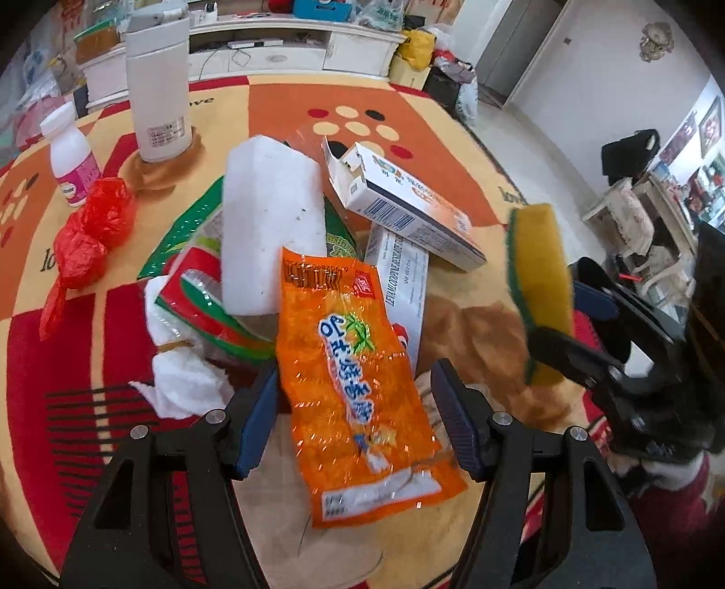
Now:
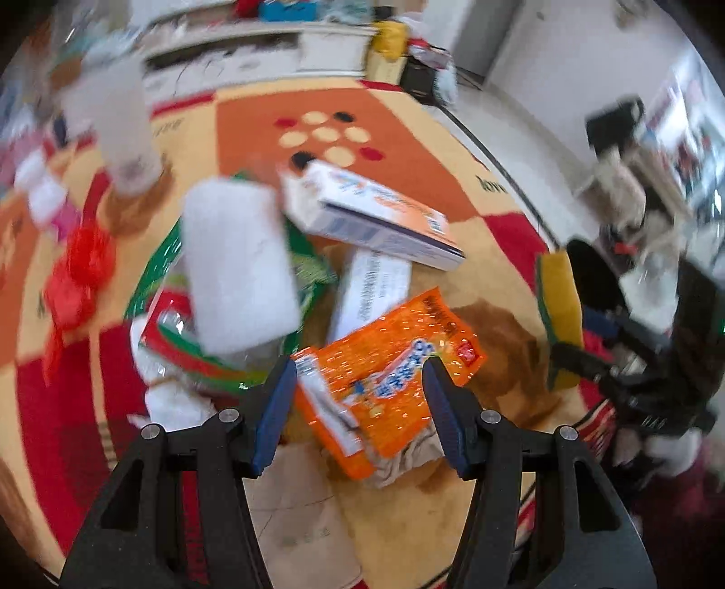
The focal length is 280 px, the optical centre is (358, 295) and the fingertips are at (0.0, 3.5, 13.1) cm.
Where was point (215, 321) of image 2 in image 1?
[247, 279]
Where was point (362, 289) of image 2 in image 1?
[389, 273]
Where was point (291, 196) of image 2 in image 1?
[332, 173]
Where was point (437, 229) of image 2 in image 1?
[464, 229]
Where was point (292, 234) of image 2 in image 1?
[327, 211]
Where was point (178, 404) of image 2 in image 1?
[190, 372]
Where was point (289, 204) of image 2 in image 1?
[330, 180]
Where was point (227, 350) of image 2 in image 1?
[256, 313]
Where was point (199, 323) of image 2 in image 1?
[228, 281]
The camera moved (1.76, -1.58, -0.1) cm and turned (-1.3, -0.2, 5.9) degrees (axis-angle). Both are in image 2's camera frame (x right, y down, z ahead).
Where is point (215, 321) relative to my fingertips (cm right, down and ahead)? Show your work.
Same point in image 1: (247, 279)
Lens distortion: large, but it mostly cancels out here
Corrected for the turn = (247, 279) rotated by (1.3, 0.2, -5.9) degrees = (247, 284)
Shift in y = 284 - 321 = -37 px
Pixels from centre = 284 - 295 = -11 px
Depth = (focal length · move down - pixels from centre · move ahead) / shift = (280 · (-1.58) - (-11) · (-0.1)) / (-37) = (-442.4 - 1.1) / (-37) = -443.5 / (-37) = 12.0 cm
Right of the camera ≈ -6.8 cm
Down from the camera ≈ 1.2 cm
From the fingertips = (right, down, depth) - fingertips = (-6.8, 1.2, 12.0) - (0.0, 3.5, 13.1) = (-6.8, -2.3, -1.1) cm
If I closed now, would that point be between the fingertips? no
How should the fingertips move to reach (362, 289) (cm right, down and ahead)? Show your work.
Same point in image 1: (389, 273)
Lens distortion: small
Corrected for the turn = (389, 273) rotated by (1.3, 0.2, -5.9) degrees = (387, 263)
Shift in y = 263 - 289 = -26 px
Pixels from centre = 263 - 295 = -32 px
Depth = (focal length · move down - pixels from centre · move ahead) / shift = (280 · (-1.58) - (-32) · (-0.1)) / (-26) = (-442.4 - 3.2) / (-26) = -445.6 / (-26) = 17.1 cm
Right of the camera = (x - centre x) · depth / focal length = (362 - 358) · 17.1 / 280 = 0.2 cm
Down from the camera = (y - centre y) · depth / focal length = (289 - 295) · 17.1 / 280 = -0.4 cm
From the fingertips = (right, down, depth) - fingertips = (0.2, -0.4, 17.1) - (0.0, 3.5, 13.1) = (0.2, -3.9, 4.0) cm
If I closed now, would that point be between the fingertips? no
